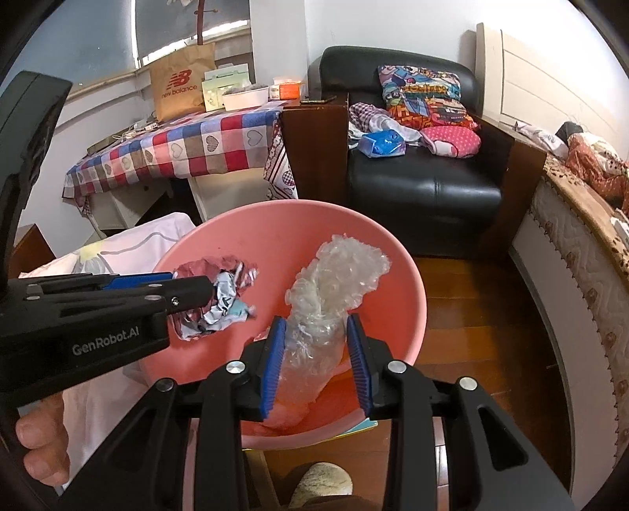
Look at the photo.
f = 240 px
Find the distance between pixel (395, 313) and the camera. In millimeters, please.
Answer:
191 mm.
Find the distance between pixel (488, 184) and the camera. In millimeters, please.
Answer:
647 mm.
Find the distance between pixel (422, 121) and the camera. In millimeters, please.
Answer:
758 mm.
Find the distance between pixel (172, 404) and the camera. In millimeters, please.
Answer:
57 mm.
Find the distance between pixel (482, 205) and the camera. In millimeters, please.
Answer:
660 mm.
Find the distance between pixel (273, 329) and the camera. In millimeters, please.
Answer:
110 mm.
